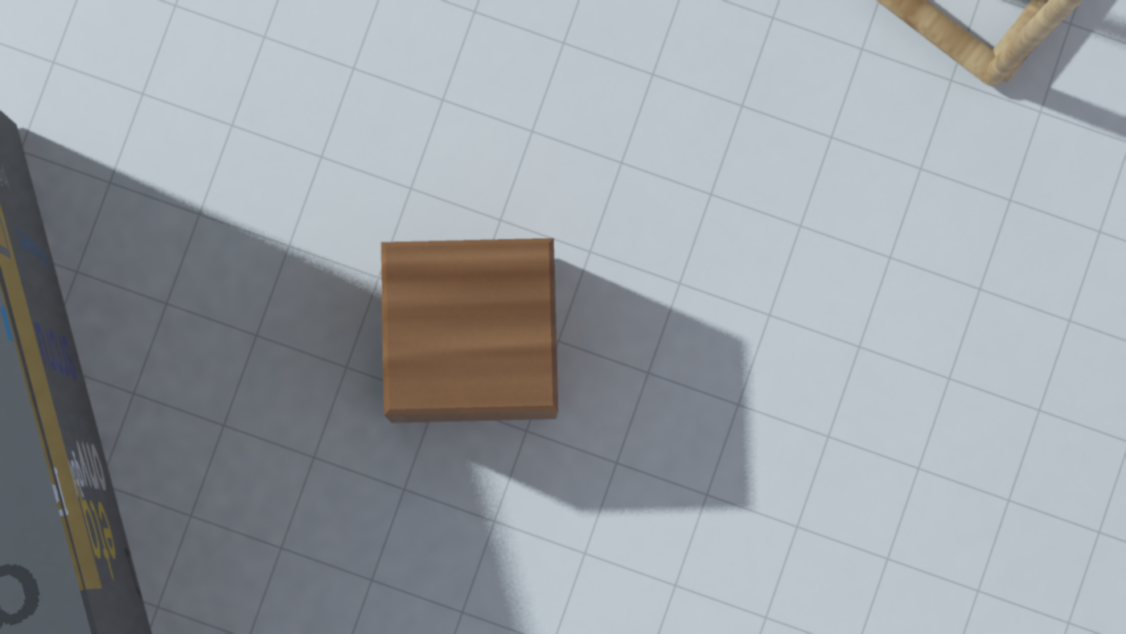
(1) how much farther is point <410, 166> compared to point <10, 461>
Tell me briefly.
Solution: Relative to the camera, point <410, 166> is deeper than point <10, 461> by 6.9 centimeters.
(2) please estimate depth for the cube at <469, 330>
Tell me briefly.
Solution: Measured from the camera, the cube at <469, 330> is 47.8 centimeters away.
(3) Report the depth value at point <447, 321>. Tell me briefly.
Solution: Point <447, 321> appears at a camera distance of 47.8 centimeters.
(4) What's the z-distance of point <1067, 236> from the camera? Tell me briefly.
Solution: The distance between the lens and point <1067, 236> is 50.9 centimeters.
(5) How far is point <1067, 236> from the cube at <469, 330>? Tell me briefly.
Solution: distance from point <1067, 236> to the cube at <469, 330> is roughly 10.9 centimeters
